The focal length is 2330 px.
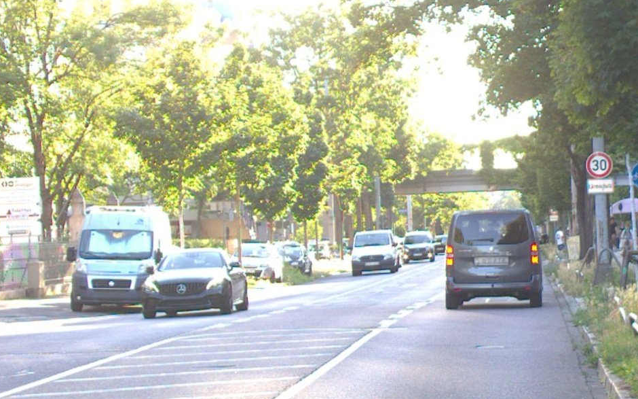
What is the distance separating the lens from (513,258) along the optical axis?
43.4 meters

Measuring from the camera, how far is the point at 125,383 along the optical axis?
23.9 m

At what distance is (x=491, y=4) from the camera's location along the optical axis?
175 feet

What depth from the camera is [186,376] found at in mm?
24858

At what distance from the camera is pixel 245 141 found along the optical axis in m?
69.1

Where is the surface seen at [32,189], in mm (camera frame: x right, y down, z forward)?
(-8678, -276, 70957)

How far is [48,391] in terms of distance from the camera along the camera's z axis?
2286 cm

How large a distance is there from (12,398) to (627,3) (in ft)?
22.6

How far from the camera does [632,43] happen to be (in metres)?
21.2

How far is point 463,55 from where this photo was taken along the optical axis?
60.2 metres

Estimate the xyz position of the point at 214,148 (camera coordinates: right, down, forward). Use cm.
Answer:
(-309, -149, 6880)

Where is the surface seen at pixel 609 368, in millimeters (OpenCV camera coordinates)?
(3180, 1831, 25348)

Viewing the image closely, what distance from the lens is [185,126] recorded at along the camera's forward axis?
69270 millimetres
